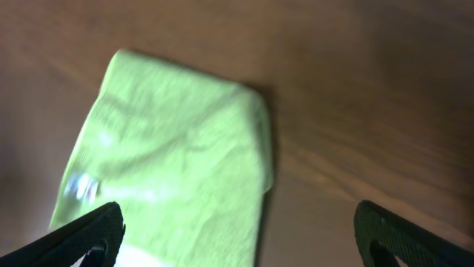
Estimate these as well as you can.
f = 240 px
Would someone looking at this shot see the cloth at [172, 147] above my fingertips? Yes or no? Yes
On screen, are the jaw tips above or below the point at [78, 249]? Above
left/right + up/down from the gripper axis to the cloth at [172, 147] 6.9 centimetres left and 5.3 centimetres down
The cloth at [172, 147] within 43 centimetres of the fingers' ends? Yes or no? Yes
